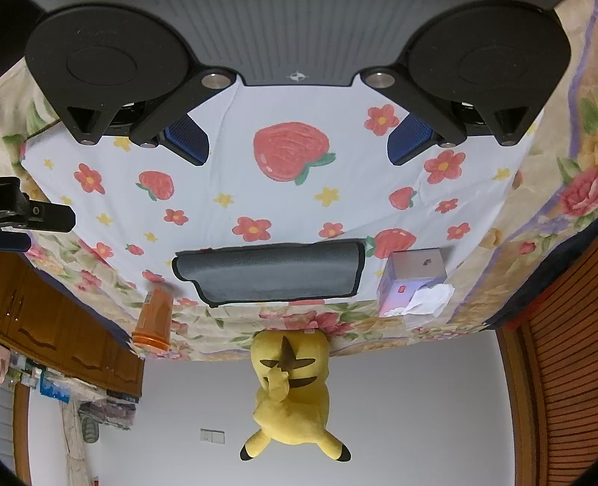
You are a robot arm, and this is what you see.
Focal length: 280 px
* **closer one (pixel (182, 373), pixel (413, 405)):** Pixel (413, 405)
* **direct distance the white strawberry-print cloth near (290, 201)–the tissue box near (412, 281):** 23.0cm
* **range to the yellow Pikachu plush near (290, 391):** 68.4cm
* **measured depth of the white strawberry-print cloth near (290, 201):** 34.4cm
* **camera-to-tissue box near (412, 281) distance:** 40.3cm
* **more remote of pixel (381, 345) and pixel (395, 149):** Pixel (381, 345)
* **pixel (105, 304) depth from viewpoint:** 70.3cm
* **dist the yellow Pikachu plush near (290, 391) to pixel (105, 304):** 62.7cm
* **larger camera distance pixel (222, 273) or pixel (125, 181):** Pixel (222, 273)
